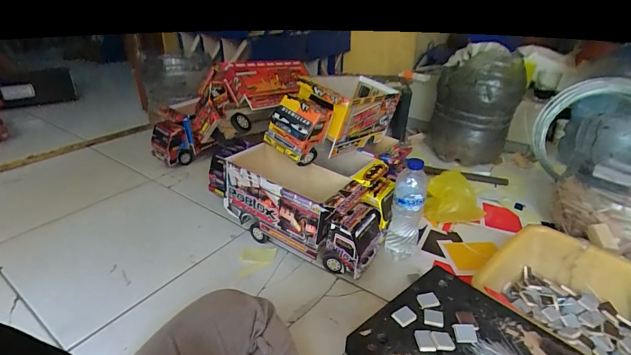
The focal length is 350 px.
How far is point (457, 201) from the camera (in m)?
0.834
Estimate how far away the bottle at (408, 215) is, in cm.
72.4
